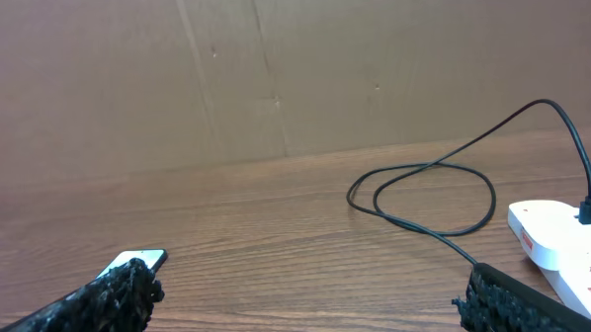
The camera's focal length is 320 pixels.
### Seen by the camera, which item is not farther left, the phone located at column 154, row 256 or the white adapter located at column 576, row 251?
The white adapter.

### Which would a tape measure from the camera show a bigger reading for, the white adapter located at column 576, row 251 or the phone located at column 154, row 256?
The phone.

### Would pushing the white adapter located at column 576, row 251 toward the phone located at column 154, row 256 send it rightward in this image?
No.

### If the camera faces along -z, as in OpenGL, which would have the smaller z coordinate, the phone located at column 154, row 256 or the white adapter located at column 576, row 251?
The phone.

